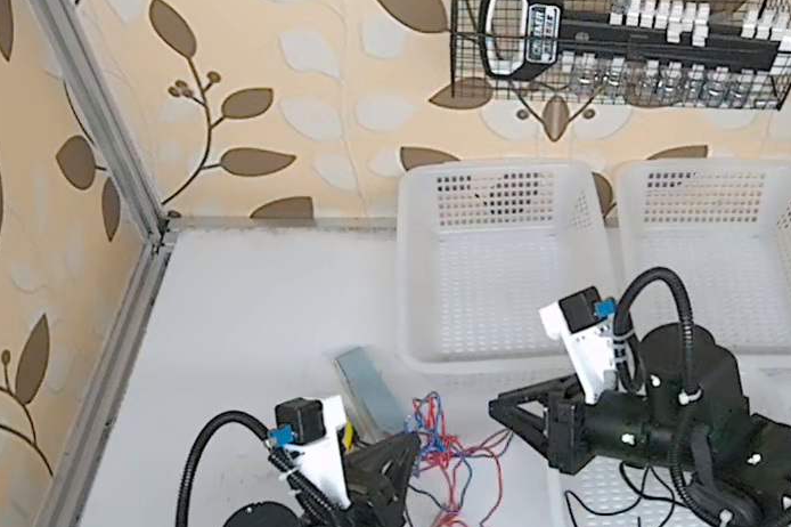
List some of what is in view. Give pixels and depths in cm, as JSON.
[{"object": "black socket holder tool", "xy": [527, 34], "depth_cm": 85.8}]
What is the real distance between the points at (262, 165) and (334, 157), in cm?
10.7
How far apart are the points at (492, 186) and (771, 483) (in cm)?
67.4
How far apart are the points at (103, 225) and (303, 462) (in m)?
0.67
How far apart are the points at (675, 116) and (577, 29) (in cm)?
31.6
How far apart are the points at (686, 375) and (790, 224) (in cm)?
64.0
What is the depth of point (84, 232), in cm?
111.0
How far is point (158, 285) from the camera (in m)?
1.17
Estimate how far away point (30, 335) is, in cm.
97.3
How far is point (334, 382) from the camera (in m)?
1.06
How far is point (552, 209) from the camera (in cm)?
118.9
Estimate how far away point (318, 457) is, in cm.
66.2
